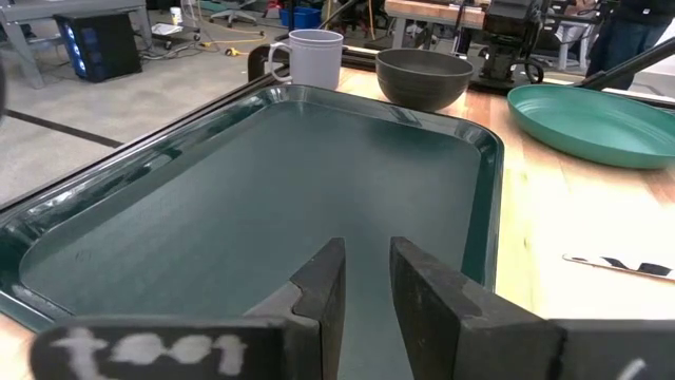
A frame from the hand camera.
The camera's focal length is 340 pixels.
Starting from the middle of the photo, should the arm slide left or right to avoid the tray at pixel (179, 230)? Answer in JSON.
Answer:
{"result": "right"}
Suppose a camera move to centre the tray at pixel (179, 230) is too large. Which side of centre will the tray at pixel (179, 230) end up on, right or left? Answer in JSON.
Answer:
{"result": "right"}
